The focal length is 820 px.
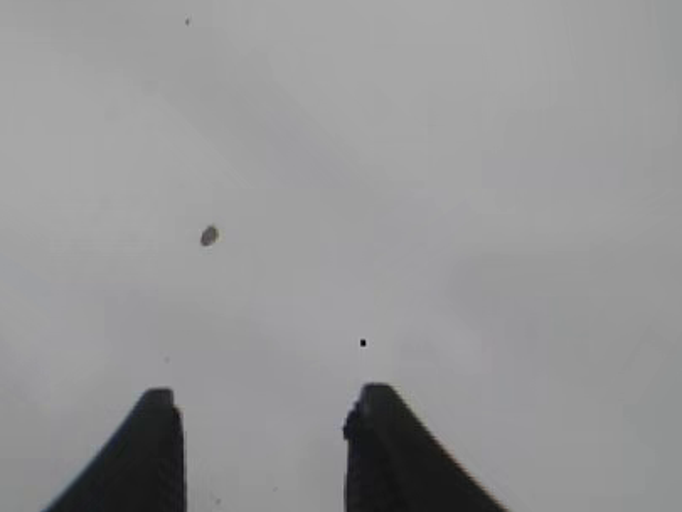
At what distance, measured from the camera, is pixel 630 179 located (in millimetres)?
286

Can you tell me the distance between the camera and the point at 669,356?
296 mm

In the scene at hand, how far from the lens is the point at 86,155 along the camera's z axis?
26.6 cm

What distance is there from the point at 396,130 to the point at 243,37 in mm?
59

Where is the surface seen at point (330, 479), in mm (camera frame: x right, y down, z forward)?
(-4, 77, 288)

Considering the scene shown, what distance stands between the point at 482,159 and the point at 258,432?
119mm

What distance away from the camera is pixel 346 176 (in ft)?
0.905

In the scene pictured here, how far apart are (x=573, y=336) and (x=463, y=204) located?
59 millimetres

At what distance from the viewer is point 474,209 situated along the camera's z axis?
28.2 cm

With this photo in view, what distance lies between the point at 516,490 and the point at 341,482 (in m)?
0.061

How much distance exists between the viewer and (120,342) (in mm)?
274

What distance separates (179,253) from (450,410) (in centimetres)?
10.7

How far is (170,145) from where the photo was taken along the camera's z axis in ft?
0.881

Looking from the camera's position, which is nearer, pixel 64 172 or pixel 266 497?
pixel 64 172

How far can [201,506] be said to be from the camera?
285 millimetres

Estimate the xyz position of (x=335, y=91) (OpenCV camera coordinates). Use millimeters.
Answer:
(-2, -54, 272)

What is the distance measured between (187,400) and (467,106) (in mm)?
136

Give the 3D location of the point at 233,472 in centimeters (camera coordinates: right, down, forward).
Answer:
(-3.7, 7.4, 28.4)

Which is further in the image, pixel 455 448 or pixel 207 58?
pixel 455 448

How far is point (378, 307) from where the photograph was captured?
0.927 feet
